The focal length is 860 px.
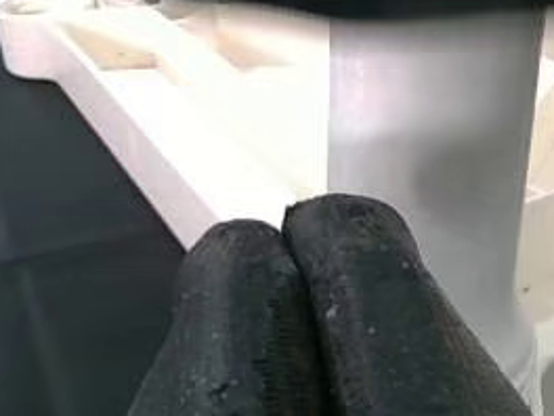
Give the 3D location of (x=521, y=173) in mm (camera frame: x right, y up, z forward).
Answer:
(45, 7, 161)

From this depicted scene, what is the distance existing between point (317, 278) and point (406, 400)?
0.02 meters

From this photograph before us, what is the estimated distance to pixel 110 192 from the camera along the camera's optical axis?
34.2 centimetres

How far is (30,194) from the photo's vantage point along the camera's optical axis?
34.3 cm

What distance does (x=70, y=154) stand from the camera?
371 millimetres

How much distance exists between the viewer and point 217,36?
40.6cm

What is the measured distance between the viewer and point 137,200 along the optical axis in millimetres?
336

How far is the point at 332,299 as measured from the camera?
0.242ft

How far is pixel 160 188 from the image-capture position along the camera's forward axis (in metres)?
0.31

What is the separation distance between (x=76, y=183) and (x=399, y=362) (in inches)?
11.72

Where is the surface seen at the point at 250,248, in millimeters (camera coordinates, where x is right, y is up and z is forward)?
(-3, -4, 82)

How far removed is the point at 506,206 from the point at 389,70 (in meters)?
0.04

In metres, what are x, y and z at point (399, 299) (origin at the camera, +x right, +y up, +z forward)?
(0.010, -0.007, 0.072)

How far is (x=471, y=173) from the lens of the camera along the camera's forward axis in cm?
15.5

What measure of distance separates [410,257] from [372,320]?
0.01 meters

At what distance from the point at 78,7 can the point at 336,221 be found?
0.37 m

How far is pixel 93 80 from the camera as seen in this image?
36.2 cm

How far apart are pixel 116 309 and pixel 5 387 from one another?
4.4 cm
